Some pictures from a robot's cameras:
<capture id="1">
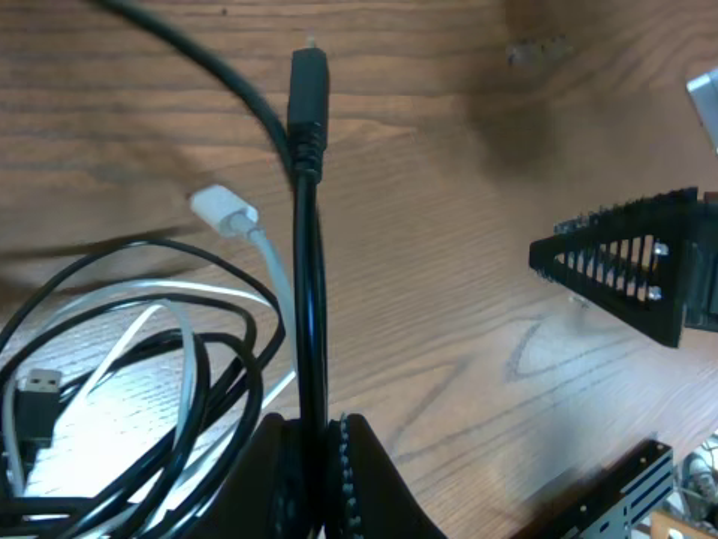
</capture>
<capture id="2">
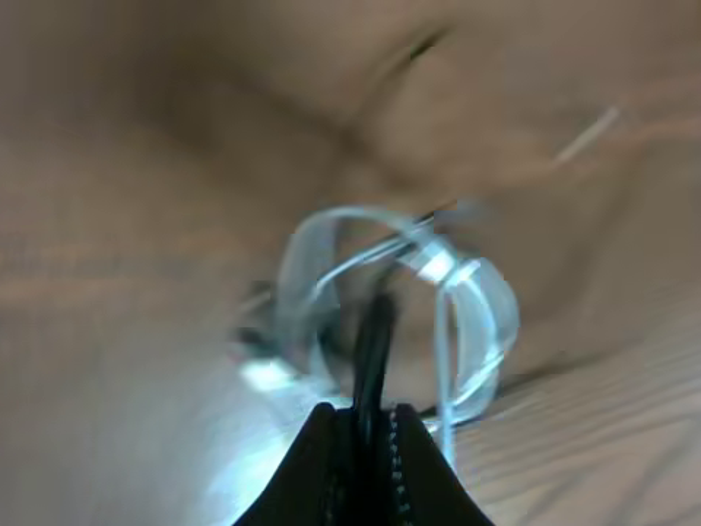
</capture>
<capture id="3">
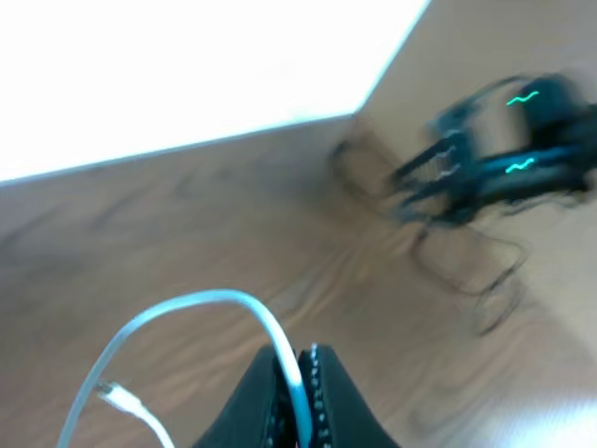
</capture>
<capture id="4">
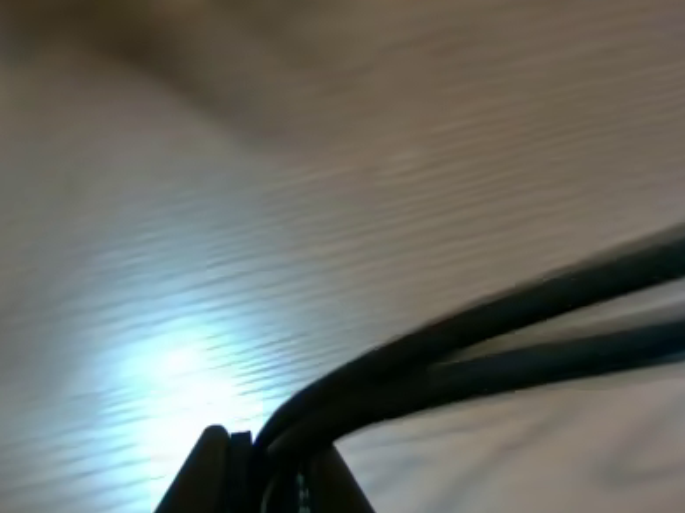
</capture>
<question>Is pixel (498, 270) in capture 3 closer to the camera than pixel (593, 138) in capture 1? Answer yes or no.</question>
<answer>No.</answer>
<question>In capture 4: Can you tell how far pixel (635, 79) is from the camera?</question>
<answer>Around 23.2 centimetres.</answer>
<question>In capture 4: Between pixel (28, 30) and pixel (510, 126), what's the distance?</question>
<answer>Around 16.5 centimetres.</answer>
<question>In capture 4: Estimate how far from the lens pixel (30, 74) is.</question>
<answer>Around 15.5 centimetres.</answer>
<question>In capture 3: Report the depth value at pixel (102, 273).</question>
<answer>Around 47.8 centimetres.</answer>
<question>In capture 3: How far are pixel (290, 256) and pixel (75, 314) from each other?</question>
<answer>Around 30.0 centimetres.</answer>
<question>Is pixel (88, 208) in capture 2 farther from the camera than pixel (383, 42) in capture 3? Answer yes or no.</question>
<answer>No.</answer>
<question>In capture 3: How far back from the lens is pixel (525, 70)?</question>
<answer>Around 75.3 centimetres.</answer>
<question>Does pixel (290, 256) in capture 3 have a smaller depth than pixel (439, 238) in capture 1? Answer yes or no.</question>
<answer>No.</answer>
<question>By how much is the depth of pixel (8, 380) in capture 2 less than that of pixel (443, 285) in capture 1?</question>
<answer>15.6 centimetres.</answer>
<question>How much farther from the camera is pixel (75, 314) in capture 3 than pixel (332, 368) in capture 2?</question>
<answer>18.6 centimetres.</answer>
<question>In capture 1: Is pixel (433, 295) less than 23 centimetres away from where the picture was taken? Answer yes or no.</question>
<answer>No.</answer>
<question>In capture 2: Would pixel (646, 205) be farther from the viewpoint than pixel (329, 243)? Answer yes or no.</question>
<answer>Yes.</answer>
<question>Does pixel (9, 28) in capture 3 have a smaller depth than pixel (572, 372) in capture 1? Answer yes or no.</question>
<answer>Yes.</answer>
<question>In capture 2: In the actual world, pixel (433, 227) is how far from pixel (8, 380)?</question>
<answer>Around 21.7 centimetres.</answer>
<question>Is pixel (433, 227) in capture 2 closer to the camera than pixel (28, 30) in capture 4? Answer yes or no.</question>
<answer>No.</answer>
